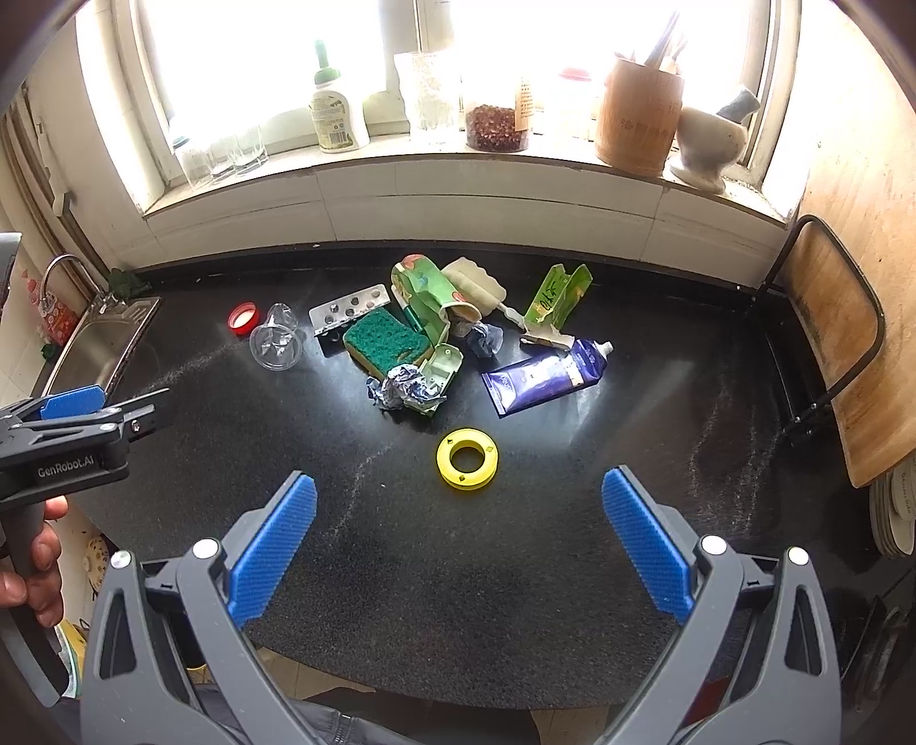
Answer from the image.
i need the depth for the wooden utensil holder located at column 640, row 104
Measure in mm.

Maybe 249 millimetres.

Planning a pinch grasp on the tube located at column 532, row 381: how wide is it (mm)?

Probably around 49 millimetres.

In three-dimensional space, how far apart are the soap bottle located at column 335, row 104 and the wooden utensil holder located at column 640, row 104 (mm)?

Roughly 359 millimetres in a straight line.

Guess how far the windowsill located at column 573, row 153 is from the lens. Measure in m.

Somewhere near 0.348 metres.

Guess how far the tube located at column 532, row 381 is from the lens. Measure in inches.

Its depth is about 14.7 inches.

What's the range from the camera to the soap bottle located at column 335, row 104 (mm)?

I'd estimate 323 millimetres.

